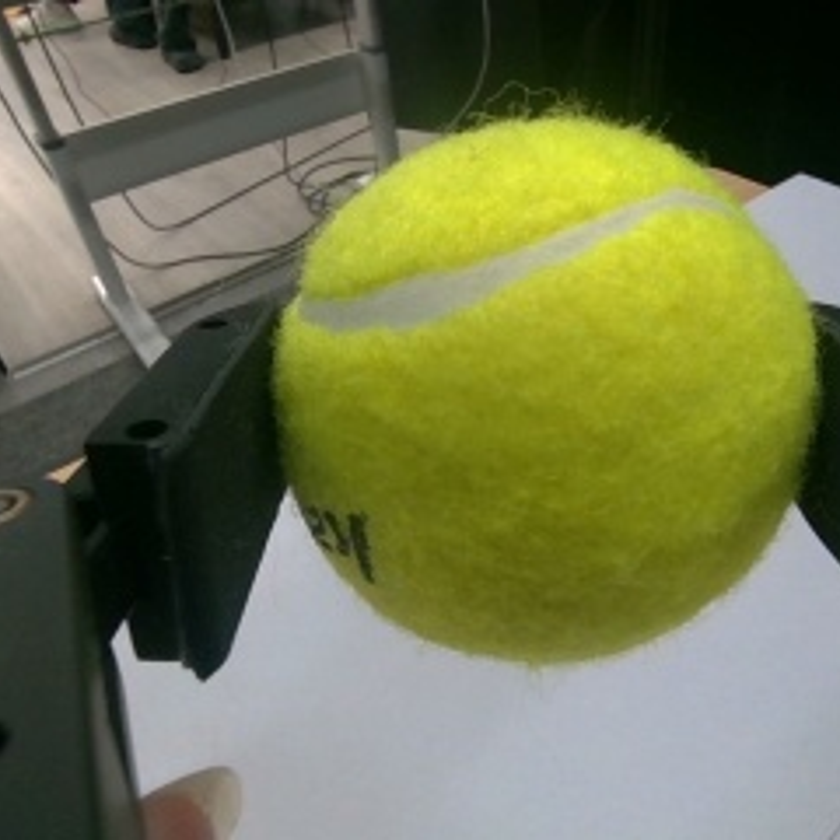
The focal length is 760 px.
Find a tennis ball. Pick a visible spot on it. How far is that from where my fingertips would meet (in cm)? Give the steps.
Where the fingertips would meet: pixel (519, 387), depth ~ 10.8 cm
Tennis ball: pixel (544, 337), depth ~ 7.9 cm
Forward = object depth - fingertip depth = 7.9 - 10.8 = -2.9 cm
Right of the fingertips ~ 0.1 cm
Down from the fingertips ~ -0.4 cm
Total distance = sqrt(forward**2 + right**2 + down**2) = sqrt((-2.9)**2 + 0.1**2 + (-0.4)**2) = 2.9 cm
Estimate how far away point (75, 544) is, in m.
0.070
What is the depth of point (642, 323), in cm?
8.0
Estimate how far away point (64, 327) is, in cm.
177.2
